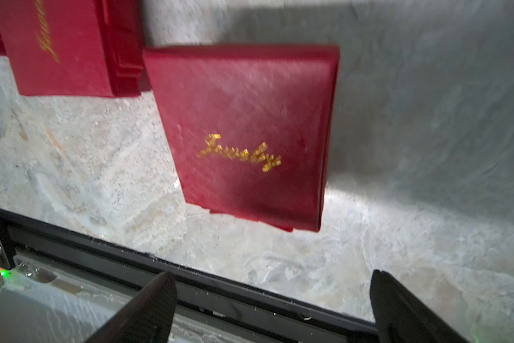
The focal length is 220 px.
Exercise: find the lateral displacement from the fingertips to the red jewelry box near x=244, y=101. Report lengths in meters. No need to be exact. Answer in JSON. Use signs: + is right. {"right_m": -0.01}
Going 0.051m along the direction the fingers point: short of the red jewelry box near x=244, y=101 still? Answer in JSON. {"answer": false}
